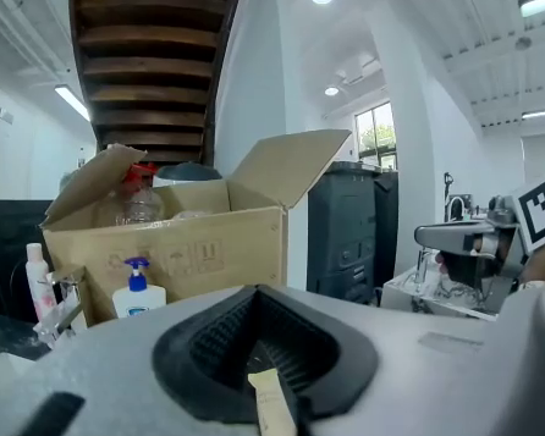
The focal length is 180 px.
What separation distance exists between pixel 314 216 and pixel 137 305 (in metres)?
0.849

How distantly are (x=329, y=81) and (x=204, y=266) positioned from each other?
17.640ft

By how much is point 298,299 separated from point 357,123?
734.6 centimetres

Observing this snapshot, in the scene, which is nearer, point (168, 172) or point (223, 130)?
point (168, 172)

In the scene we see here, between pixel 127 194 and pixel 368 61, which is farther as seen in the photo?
pixel 368 61

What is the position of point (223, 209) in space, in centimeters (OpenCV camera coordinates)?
(-24.4, -4.1, 89.0)

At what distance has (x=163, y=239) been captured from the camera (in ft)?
0.987

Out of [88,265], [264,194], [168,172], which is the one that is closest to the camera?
[88,265]

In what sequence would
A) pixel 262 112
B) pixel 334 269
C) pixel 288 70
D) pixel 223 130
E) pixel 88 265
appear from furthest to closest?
1. pixel 223 130
2. pixel 334 269
3. pixel 262 112
4. pixel 288 70
5. pixel 88 265

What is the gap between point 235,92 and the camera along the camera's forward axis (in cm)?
128.5

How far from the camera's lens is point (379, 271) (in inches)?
50.14

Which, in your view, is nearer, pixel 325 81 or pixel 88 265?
pixel 88 265

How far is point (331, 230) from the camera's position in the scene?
936 millimetres

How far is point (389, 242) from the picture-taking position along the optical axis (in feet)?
4.179

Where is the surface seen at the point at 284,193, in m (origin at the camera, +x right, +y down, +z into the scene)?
(0.029, -0.059, 0.448)

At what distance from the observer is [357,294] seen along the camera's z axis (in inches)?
41.85

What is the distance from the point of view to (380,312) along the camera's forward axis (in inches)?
2.89

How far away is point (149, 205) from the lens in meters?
0.538

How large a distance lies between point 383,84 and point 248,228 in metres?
5.988

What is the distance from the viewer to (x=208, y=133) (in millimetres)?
1889

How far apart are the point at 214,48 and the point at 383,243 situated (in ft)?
6.587

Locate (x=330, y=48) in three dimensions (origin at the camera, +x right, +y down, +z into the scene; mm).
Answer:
(1359, -3591, 2975)

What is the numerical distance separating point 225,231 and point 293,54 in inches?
33.11
